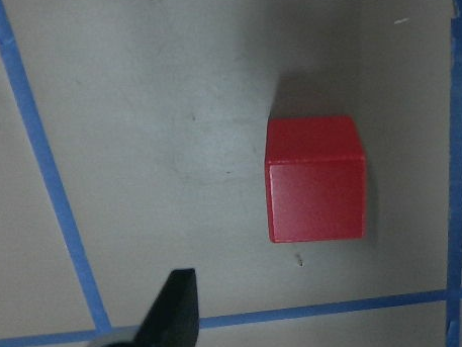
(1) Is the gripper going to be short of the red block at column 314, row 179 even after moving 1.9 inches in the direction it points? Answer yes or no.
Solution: Yes.
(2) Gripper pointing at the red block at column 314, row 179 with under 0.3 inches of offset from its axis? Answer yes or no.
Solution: No.
